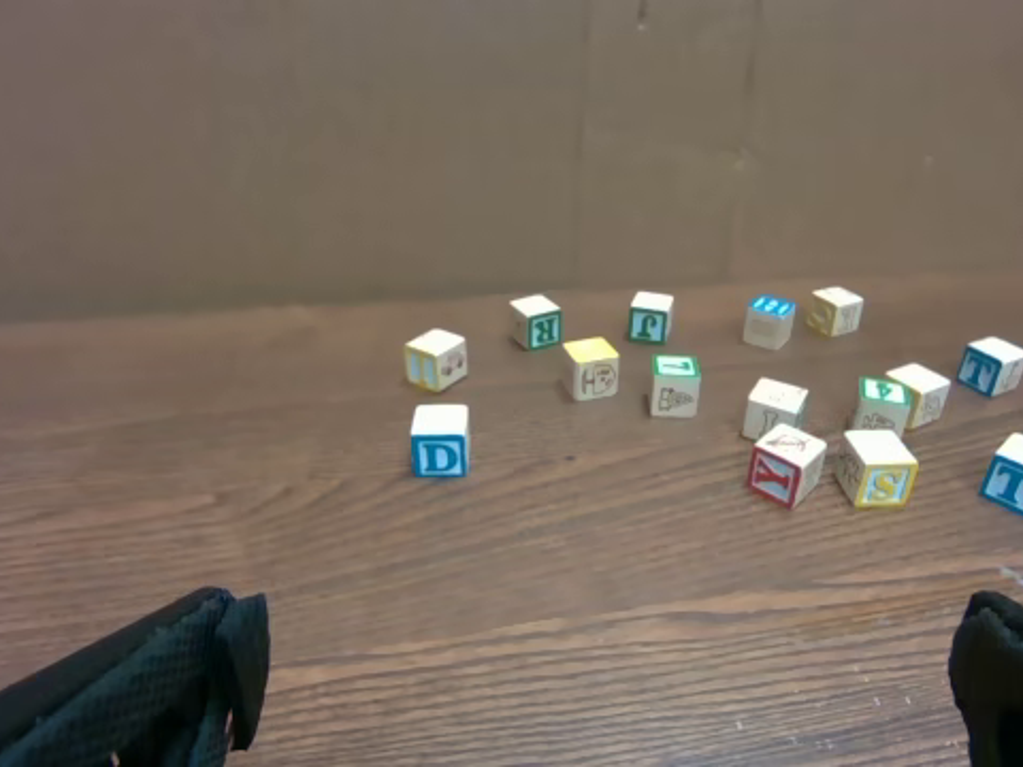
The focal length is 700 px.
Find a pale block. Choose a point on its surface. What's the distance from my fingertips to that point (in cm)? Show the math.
Where the fingertips would meet: pixel (576, 630), depth: about 9.5 cm
Pale block: pixel (787, 450), depth: about 37.2 cm
Ahead = object depth - fingertip depth = 37.2 - 9.5 = 27.7 cm
Right of the fingertips: about 11.0 cm
Down from the fingertips: about 0.1 cm
Straight-line distance = sqrt(ahead^2 + right^2 + down^2) = sqrt(27.7^2 + 11.0^2 + 0.1^2) = 29.8 cm
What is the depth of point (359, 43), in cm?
50.8
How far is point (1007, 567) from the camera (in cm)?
34.3
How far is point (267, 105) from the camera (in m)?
0.52
